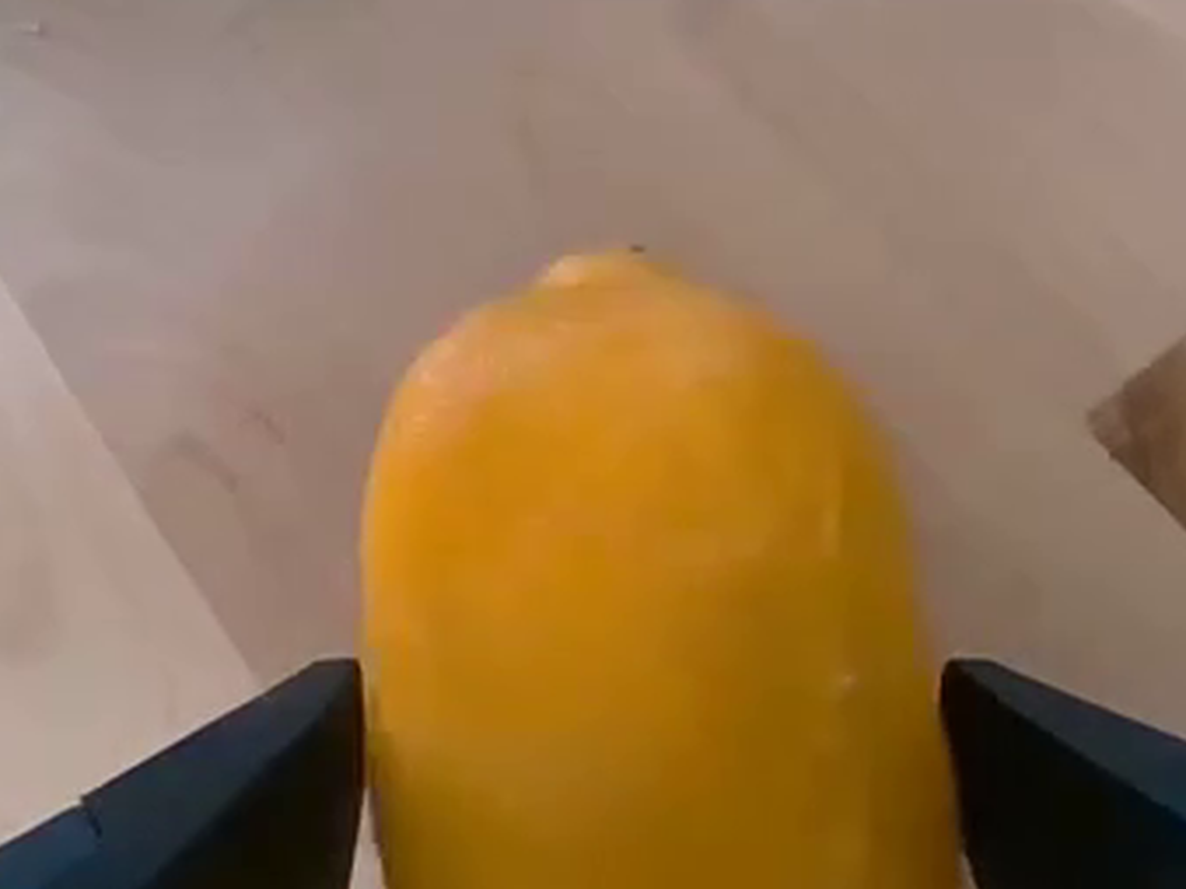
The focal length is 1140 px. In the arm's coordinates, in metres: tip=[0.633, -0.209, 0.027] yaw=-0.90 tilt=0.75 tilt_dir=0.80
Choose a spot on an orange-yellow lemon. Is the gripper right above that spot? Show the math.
Orange-yellow lemon: at (652, 698)
Where the gripper would land: (663, 730)
Gap right in the image ~ 0.000 m
Gap up in the image ~ -0.004 m
Image right, in the arm's axes = (cos(yaw), sin(yaw)) = (cos(-0.90), sin(-0.90)) = (0.622, -0.783)
Image up, in the arm's axes = (-sin(yaw), cos(yaw)) = (0.783, 0.622)
Move = gap right * image right + gap up * image up = 0.000 * (0.622, -0.783) + (-0.004) * (0.783, 0.622) = (-0.003, -0.002) m
New position = tip + move = (0.633, -0.209) + (-0.003, -0.002) = (0.630, -0.211) m
Length of the move = sqrt((-0.003)**2 + (-0.002)**2) = 0.004 m
Lined up (within 0.02 m)? 0.004 < 0.02, so yes
